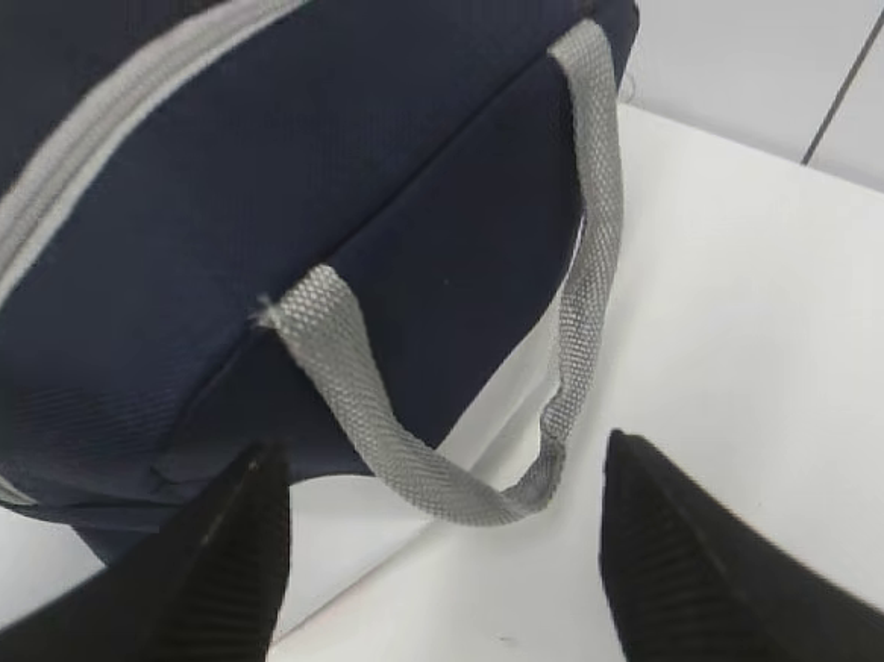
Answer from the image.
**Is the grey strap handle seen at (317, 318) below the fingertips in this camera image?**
No

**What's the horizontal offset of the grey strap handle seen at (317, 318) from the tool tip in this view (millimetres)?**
Left 25 millimetres

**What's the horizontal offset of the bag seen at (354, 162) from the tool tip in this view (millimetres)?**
Left 19 millimetres

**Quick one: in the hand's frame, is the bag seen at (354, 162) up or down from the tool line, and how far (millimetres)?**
Up 40 millimetres

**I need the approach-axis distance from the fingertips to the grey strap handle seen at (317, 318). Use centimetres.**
Around 4.0 centimetres

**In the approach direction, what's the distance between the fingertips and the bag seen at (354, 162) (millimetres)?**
Around 66 millimetres

